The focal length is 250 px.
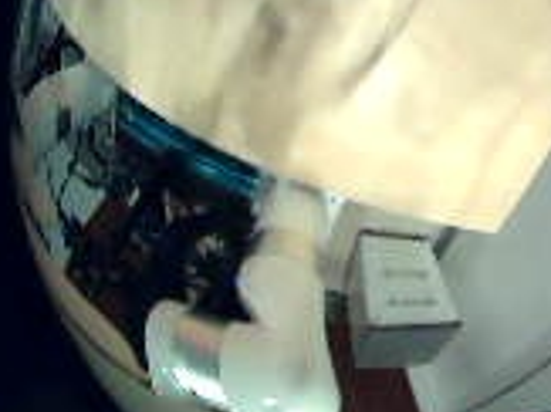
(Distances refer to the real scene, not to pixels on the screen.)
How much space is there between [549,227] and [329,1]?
919 millimetres

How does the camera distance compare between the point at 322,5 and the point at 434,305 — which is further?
the point at 434,305

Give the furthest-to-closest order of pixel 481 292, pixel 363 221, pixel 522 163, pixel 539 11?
pixel 363 221
pixel 481 292
pixel 522 163
pixel 539 11

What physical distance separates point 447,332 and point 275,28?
3.998ft

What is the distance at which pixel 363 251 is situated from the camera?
1.23 meters

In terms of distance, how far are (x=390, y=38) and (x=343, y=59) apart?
6.1cm

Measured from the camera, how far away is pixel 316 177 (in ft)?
1.22

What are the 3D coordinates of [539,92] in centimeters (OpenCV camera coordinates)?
(33.4, -13.5, 18.8)

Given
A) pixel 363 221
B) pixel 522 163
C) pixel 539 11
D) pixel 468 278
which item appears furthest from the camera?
pixel 363 221

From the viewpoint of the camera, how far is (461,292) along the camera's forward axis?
3.331 feet

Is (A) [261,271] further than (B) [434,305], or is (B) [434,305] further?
(B) [434,305]

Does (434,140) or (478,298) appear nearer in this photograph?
(434,140)

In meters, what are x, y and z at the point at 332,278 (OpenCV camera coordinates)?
(0.301, 0.437, 1.647)

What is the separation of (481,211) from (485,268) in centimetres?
76.2

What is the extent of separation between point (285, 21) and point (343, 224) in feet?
3.81

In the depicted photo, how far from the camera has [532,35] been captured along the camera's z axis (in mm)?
148

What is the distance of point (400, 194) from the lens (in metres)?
0.35

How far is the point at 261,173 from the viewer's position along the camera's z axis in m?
0.45

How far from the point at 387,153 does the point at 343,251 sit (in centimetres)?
120.8

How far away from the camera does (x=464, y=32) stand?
7.41 inches

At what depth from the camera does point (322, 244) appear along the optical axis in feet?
1.17

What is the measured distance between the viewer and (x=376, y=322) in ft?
3.23

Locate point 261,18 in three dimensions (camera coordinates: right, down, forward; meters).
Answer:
(-0.040, -0.197, 0.270)
